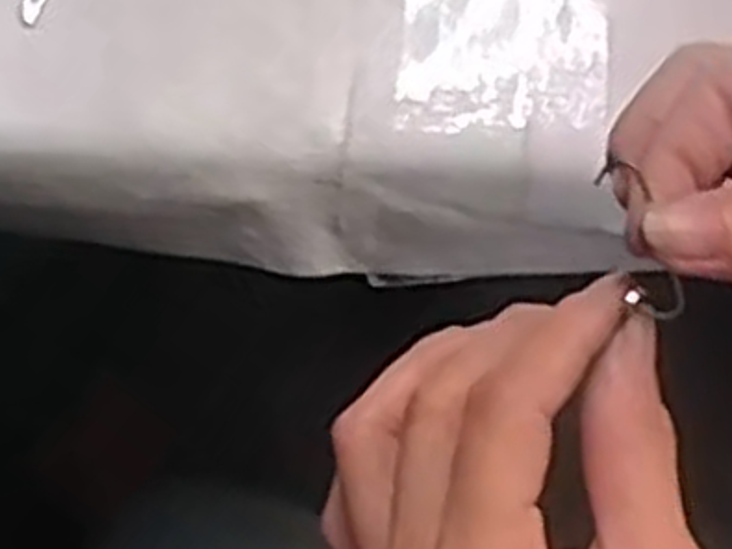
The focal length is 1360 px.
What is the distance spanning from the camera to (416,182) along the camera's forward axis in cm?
44.7

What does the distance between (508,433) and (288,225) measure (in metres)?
0.192

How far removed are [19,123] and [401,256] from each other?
135 mm

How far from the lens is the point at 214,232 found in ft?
1.510

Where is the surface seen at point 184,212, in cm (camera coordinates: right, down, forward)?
(-6.1, -2.1, 45.3)

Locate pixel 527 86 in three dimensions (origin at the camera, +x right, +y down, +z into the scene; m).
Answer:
(0.053, -0.061, 0.443)

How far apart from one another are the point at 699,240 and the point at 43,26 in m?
0.257

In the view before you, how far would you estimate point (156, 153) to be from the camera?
1.445 feet

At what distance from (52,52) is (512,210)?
161 mm

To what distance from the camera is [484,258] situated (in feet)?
1.531

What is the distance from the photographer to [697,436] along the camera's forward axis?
0.520m

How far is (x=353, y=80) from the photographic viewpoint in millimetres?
445

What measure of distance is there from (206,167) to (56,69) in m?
0.060

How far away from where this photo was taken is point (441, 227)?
17.94 inches

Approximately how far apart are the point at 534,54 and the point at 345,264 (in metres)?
0.095

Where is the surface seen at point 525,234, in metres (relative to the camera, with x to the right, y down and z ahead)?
(0.053, -0.014, 0.458)

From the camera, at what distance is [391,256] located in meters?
0.466

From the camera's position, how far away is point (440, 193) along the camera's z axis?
0.448 m
